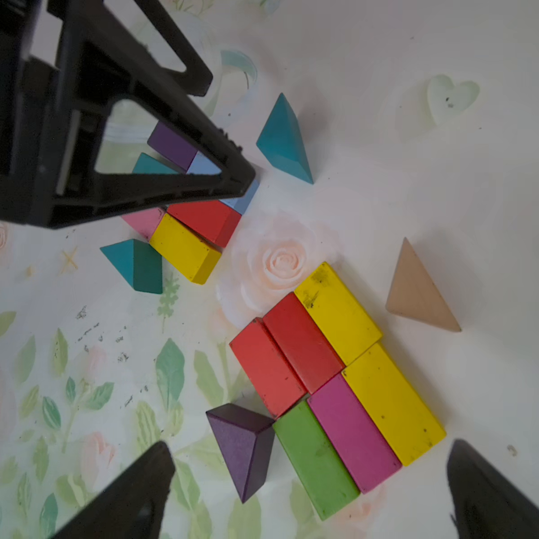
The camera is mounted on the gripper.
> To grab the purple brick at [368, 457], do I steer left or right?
Right
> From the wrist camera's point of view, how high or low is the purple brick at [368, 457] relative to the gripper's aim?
Down: 8.1 centimeters
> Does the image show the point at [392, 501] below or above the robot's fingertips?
Below
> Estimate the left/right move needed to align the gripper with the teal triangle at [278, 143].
Left: 2.3 centimeters
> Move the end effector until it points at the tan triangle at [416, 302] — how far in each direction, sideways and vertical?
Right: 6.1 centimeters / up: 0.0 centimeters
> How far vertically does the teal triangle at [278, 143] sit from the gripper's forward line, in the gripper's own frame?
Up: 7.4 centimeters
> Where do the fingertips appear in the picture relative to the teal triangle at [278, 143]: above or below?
Below
